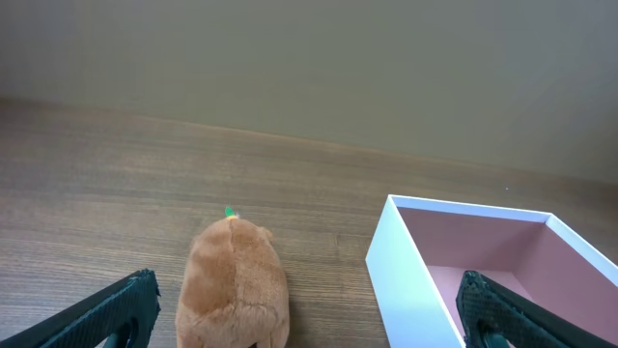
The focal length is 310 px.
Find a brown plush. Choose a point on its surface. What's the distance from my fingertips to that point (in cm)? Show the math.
Where the fingertips would meet: at (306, 286), depth ≈ 9.5 cm
Brown plush: at (233, 313), depth ≈ 20.6 cm
Ahead = object depth - fingertip depth = 20.6 - 9.5 = 11.1 cm
Right of the fingertips ≈ -4.9 cm
Down from the fingertips ≈ 5.7 cm
Distance = sqrt(ahead^2 + right^2 + down^2) = sqrt(11.1^2 + (-4.9)^2 + 5.7^2) = 13.4 cm
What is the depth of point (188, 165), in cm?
46.9
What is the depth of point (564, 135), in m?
0.65
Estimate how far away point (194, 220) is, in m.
0.37
